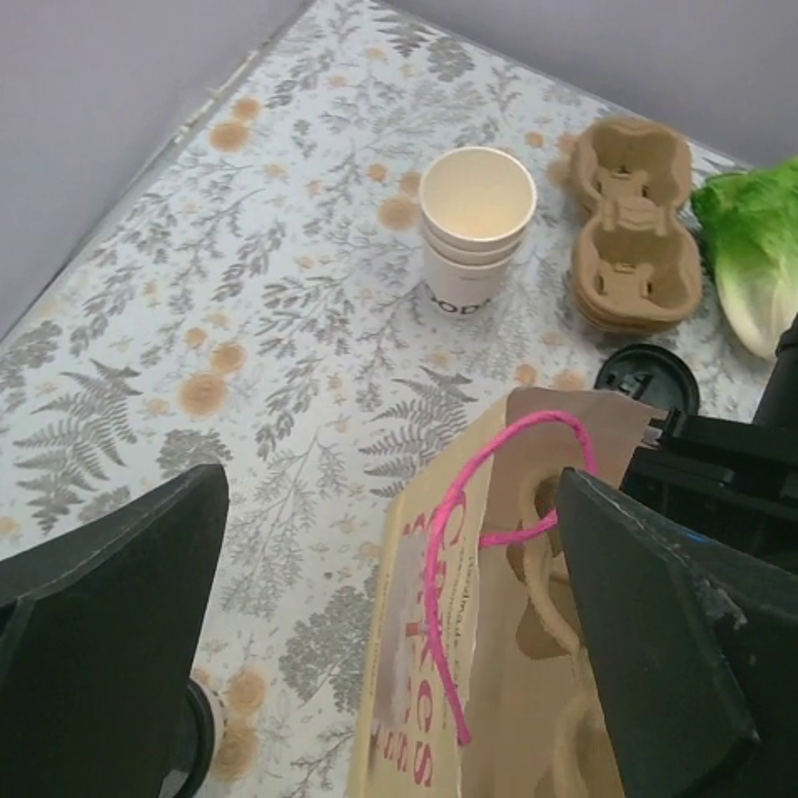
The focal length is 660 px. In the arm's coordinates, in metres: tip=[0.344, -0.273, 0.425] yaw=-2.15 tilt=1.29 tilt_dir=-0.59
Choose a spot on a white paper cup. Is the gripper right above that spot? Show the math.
White paper cup: pixel (474, 192)
Where the gripper would land: (381, 628)
Offset right in the picture ≈ 0.065 m
Offset up in the picture ≈ 0.306 m
Picture right, in the arm's axes = (cos(yaw), sin(yaw)) = (cos(-2.15), sin(-2.15)) = (-0.547, -0.837)
Picture up, in the arm's axes = (-sin(yaw), cos(yaw)) = (0.837, -0.547)
Move = offset right × picture right + offset up × picture up = 0.065 × (-0.547, -0.837) + 0.306 × (0.837, -0.547) = (0.221, -0.222) m
Target = tip + move = (0.344, -0.273) + (0.221, -0.222) = (0.565, -0.495) m
Length of the move = √(0.221² + (-0.222)²) = 0.313 m
Lined up (within 0.02 m)? 0.313 ≥ 0.02, so no
